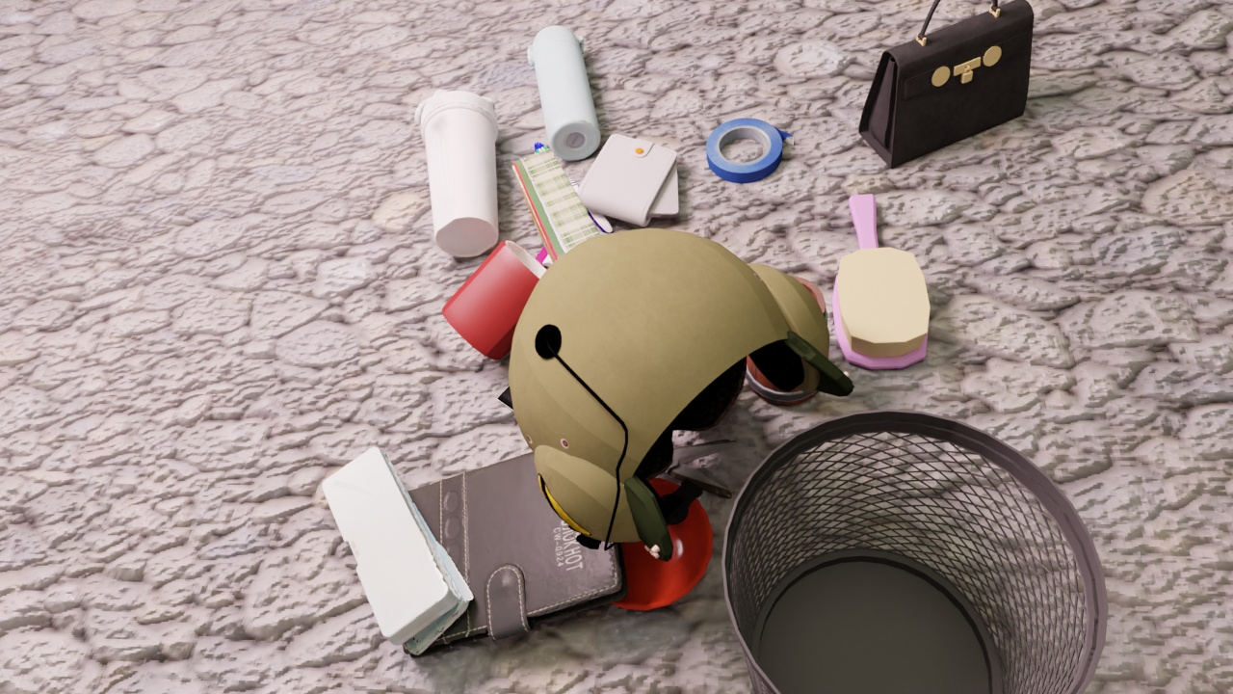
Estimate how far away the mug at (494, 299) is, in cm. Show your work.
Opposite edges: (537, 260), (466, 341)
True span across the view ≈ 11.3 cm
Span in pixels = √((537 − 466)² + (341 − 260)²) = 108 px
Focal length ≈ 880 px
Depth = focal length × true span / span in pixels = 880 × 11.3 / 108 = 92.1 cm
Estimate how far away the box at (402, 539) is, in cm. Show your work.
Opposite edges: (337, 470), (441, 635)
True span across the view ≈ 17.4 cm
Span in pixels = √((441 − 337)² + (635 − 470)²) = 195 px
Depth = focal length × true span / span in pixels = 880 × 17.4 / 195 = 78.5 cm
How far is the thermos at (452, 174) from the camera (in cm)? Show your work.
Opposite edges: (451, 90), (477, 256)
True span across the view ≈ 20.0 cm
Span in pixels = √((477 − 451)² + (256 − 90)²) = 168 px
Depth = focal length × true span / span in pixels = 880 × 20.0 / 168 = 104.8 cm
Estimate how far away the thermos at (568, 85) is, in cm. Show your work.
Opposite edges: (549, 26), (578, 160)
True span across the view ≈ 17.5 cm
Span in pixels = √((578 − 549)² + (160 − 26)²) = 137 px
Depth = focal length × true span / span in pixels = 880 × 17.5 / 137 = 112.4 cm
